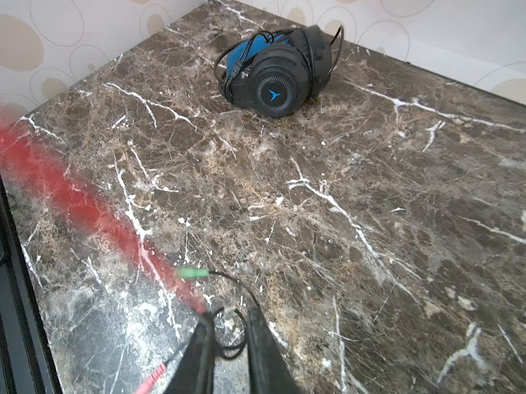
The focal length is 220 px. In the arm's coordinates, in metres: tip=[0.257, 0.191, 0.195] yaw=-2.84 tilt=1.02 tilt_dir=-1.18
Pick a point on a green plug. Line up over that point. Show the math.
Green plug: pixel (186, 273)
Spot straight below the gripper: (253, 331)
Error right in the image ≈ -0.084 m
Error up in the image ≈ 0.064 m
Image right, in the arm's axes = (cos(yaw), sin(yaw)) = (cos(-2.84), sin(-2.84)) = (-0.955, -0.297)
Image up, in the arm's axes = (-sin(yaw), cos(yaw)) = (0.297, -0.955)
Move = error right × image right + error up × image up = -0.084 × (-0.955, -0.297) + 0.064 × (0.297, -0.955) = (0.099, -0.036) m
Goal = tip + move = (0.257, 0.191) + (0.099, -0.036) = (0.356, 0.155) m
Length of the move = √(0.099² + (-0.036)²) = 0.105 m
Lined up already (within 0.02 m)? 0.105 ≥ 0.02, so no
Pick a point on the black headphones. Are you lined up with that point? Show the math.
Black headphones: pixel (280, 64)
Spot straight below the gripper: (253, 331)
Error right in the image ≈ 0.065 m
Error up in the image ≈ 0.307 m
Image right, in the arm's axes = (cos(yaw), sin(yaw)) = (cos(-2.84), sin(-2.84)) = (-0.955, -0.297)
Image up, in the arm's axes = (-sin(yaw), cos(yaw)) = (0.297, -0.955)
Move = error right × image right + error up × image up = 0.065 × (-0.955, -0.297) + 0.307 × (0.297, -0.955) = (0.029, -0.312) m
Goal = tip + move = (0.257, 0.191) + (0.029, -0.312) = (0.286, -0.121) m
Length of the move = √(0.029² + (-0.312)²) = 0.313 m
Lined up (within 0.02 m)? 0.313 ≥ 0.02, so no
